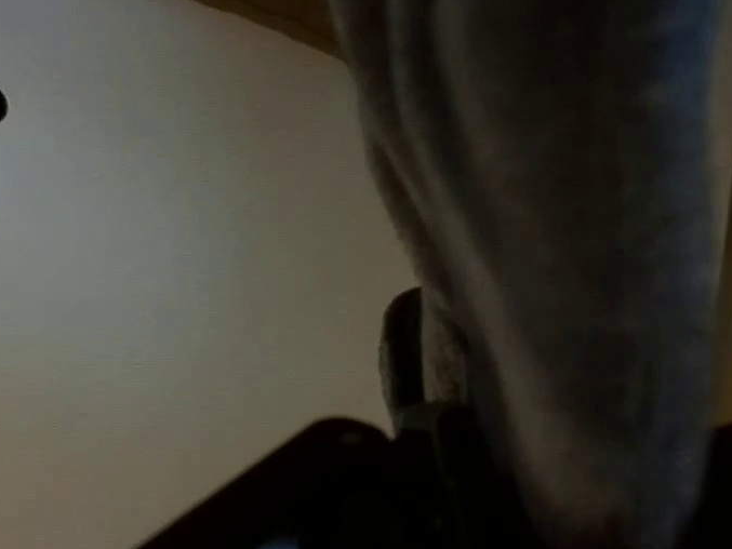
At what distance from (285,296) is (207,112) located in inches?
15.84

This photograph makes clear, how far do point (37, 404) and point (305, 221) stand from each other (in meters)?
0.64

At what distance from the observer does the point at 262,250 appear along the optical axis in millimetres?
1629

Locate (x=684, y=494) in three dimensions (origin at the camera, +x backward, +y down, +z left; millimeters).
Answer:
(-99, 27, -40)

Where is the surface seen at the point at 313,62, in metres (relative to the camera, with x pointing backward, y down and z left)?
(-1.656, -0.439, 0.110)

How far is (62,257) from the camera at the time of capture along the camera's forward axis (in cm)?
145.6

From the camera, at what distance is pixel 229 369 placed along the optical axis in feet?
5.27

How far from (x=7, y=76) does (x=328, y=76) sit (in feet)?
2.03

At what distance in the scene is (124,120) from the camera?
58.73 inches

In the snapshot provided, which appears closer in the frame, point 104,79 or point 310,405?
point 104,79

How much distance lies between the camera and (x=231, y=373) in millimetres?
1611

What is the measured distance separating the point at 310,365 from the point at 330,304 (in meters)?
0.14

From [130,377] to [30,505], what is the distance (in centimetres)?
29.2

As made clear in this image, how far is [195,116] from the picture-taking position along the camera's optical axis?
5.094 ft

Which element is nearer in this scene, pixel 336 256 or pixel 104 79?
pixel 104 79

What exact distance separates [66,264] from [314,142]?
1.821 ft

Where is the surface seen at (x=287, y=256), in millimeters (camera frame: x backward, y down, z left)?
(-1657, -37, 165)

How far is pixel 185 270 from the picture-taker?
5.129 feet

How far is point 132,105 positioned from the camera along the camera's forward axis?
1.50 meters

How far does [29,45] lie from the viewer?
1401mm
